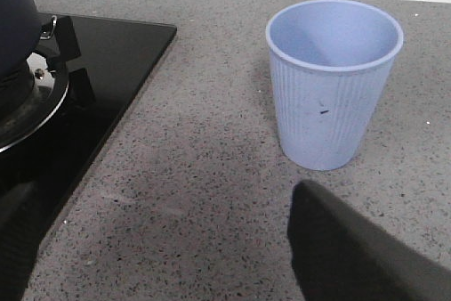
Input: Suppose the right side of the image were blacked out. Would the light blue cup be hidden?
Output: yes
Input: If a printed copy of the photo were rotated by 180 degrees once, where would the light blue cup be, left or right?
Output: left
